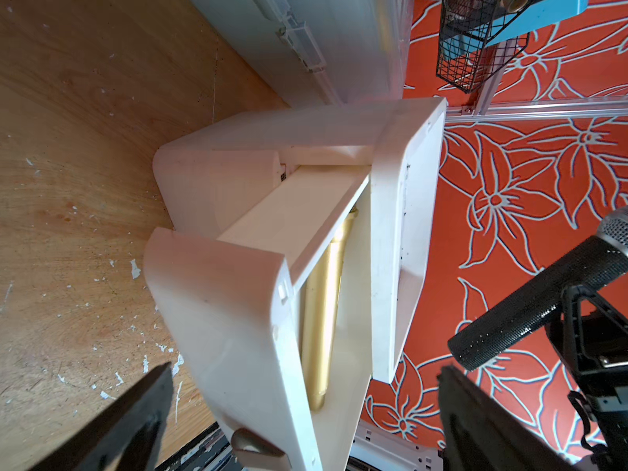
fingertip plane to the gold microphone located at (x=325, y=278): 14 cm
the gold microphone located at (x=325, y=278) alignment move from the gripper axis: right by 2 cm and down by 6 cm
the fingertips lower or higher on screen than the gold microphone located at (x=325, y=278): lower
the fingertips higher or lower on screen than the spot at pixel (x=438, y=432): higher
